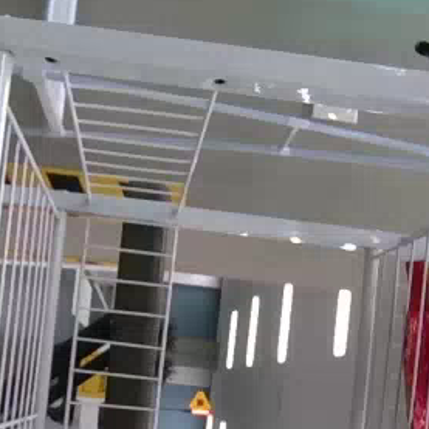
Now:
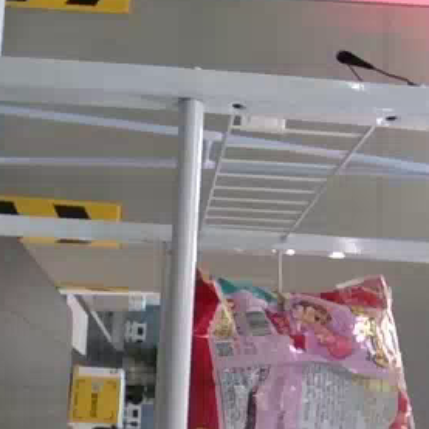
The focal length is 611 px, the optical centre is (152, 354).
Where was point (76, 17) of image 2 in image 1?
out of view
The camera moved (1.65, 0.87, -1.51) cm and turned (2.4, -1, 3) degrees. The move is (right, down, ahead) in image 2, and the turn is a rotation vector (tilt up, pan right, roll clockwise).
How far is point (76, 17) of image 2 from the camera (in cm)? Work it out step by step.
Same point in image 1: out of view, so can't triangulate
Estimated depth ≈ 168.5 cm
